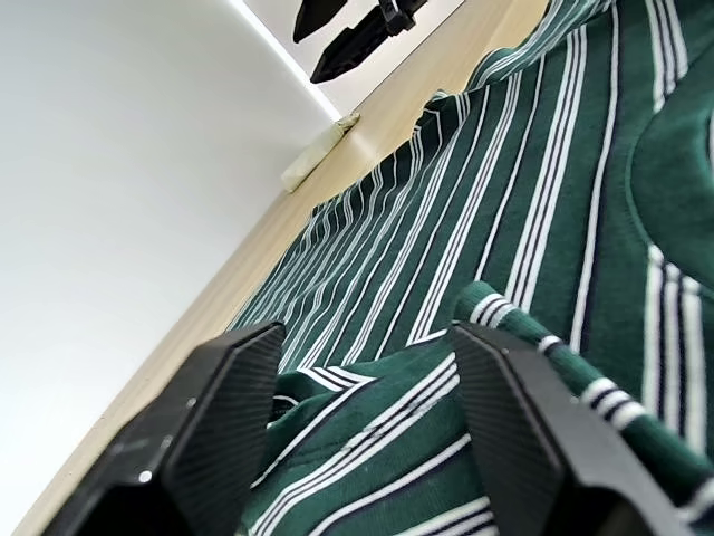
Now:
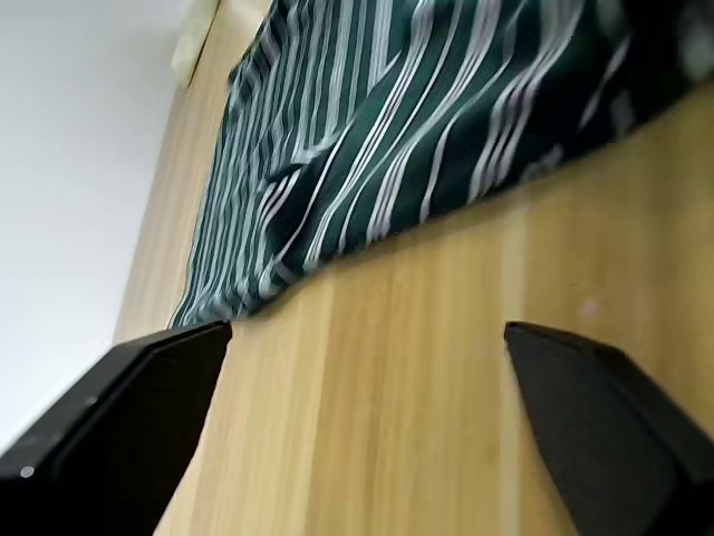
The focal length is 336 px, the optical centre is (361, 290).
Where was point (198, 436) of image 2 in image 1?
on the gripper
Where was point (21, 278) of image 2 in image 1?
[30, 316]
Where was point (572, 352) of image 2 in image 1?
on the gripper
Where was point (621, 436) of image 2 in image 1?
on the gripper
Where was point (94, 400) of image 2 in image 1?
on the gripper
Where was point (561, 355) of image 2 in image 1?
on the gripper
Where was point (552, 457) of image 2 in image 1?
on the gripper
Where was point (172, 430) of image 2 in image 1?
on the gripper
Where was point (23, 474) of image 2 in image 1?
on the gripper
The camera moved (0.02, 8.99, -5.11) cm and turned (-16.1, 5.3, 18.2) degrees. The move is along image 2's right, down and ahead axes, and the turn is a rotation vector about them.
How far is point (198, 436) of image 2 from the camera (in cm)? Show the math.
Same point in image 1: it moves with the camera, so can't triangulate
Depth by eye ≈ 7.8 cm
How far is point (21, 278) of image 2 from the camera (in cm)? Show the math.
Same point in image 1: (30, 316)
Lens distortion: small
Without the rotation = (30, 316) rotated by (16.1, -5.3, -18.2) degrees = (-14, 336)
Parallax in y = 336 - 278 = 58 px
Pixels from centre = 336 - 290 = 46 px
Depth = (focal length × move down - pixels from centre × move ahead) / parallax = (336 × 8.99 - 46 × (-5.11)) / 58 = (3020.64 - (-235.06)) / 58 = 3255.7 / 58 = 56.1 cm
